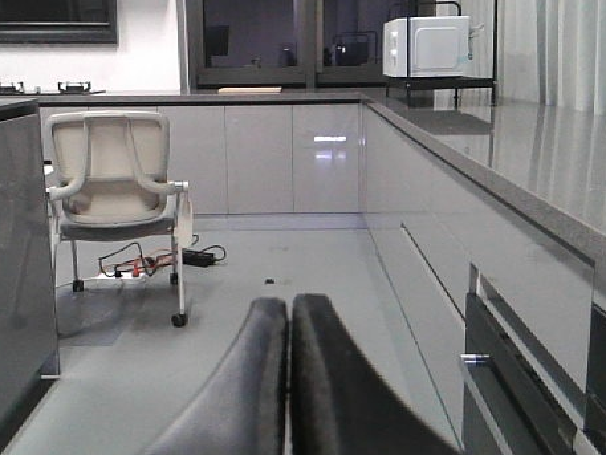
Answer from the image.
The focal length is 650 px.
The distance from the spot at column 539, row 191 to the wheeled chair located at column 118, row 186 is 6.1 feet.
The spot at column 153, row 308 and the spot at column 539, row 191 differ in depth, and the closer of them is the spot at column 539, row 191.
The distance between the lens and the spot at column 468, row 246 is 4.8 feet.
The wheeled chair located at column 118, row 186 has a depth from the camera of 8.4 feet.
The distance separating the spot at column 468, row 246 and the spot at column 3, row 354 is roughly 3.8 feet.
In camera coordinates, the spot at column 3, row 354 has a depth of 5.5 feet.
Measured point to point, the spot at column 153, row 308 and the spot at column 478, row 239 are 5.9 feet apart.
